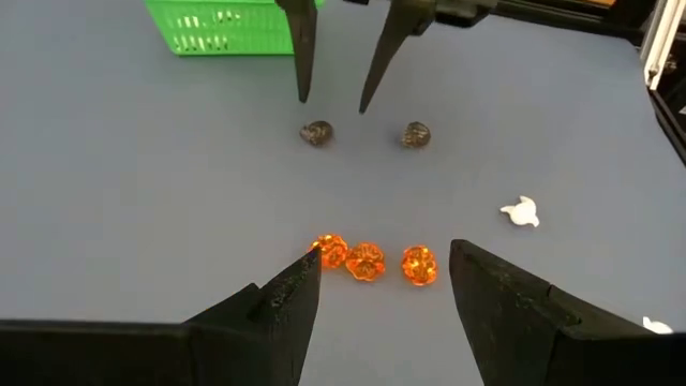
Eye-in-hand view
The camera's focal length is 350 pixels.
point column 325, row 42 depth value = 367 mm
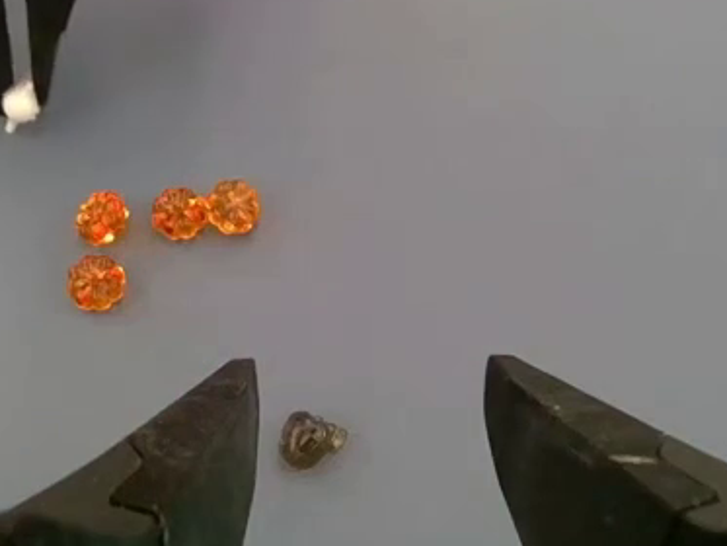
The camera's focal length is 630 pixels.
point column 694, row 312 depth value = 275 mm
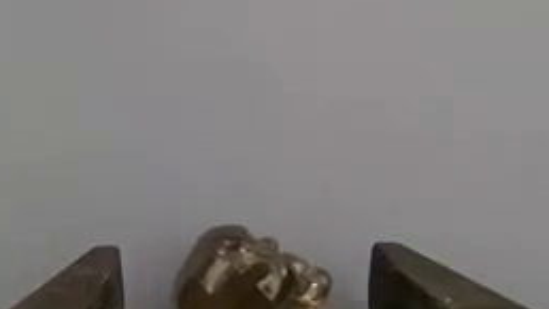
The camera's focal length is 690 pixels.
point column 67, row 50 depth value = 123 mm
